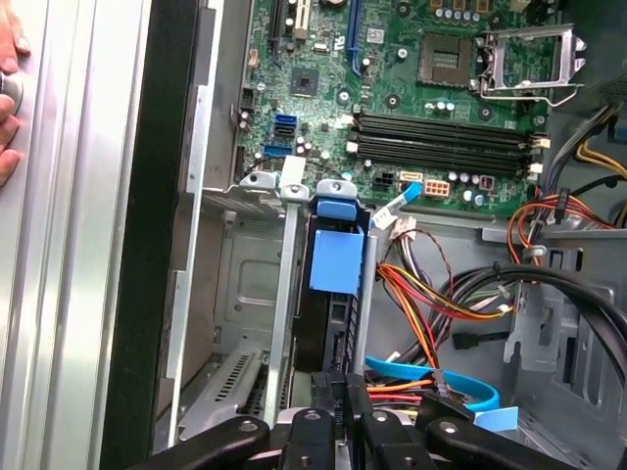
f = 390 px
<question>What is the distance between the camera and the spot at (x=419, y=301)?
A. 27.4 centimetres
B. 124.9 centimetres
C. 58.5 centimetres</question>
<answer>A. 27.4 centimetres</answer>
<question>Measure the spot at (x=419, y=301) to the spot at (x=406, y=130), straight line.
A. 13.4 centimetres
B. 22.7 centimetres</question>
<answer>A. 13.4 centimetres</answer>
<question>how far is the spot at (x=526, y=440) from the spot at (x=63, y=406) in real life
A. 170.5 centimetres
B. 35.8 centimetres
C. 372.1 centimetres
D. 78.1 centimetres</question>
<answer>B. 35.8 centimetres</answer>
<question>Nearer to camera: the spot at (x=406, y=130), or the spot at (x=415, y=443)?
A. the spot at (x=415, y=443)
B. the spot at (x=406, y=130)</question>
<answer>A. the spot at (x=415, y=443)</answer>
